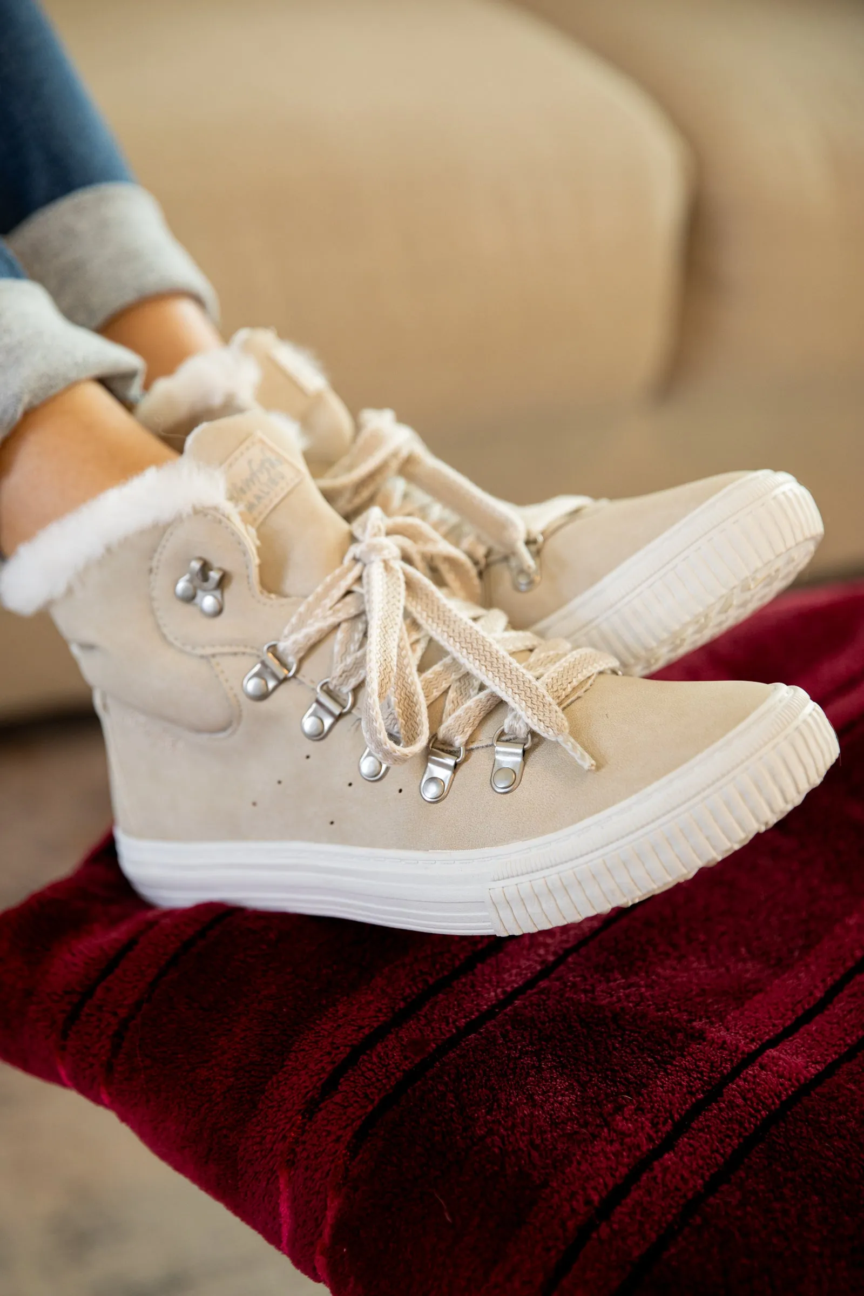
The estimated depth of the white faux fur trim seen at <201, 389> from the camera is 60 centimetres.
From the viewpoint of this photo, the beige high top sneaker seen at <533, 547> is 62 centimetres away.
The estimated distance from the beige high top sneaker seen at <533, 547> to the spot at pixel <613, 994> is 18 centimetres.
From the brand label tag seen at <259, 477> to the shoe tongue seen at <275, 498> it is 1 centimetre.
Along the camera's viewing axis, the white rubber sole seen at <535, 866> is 52 centimetres out.
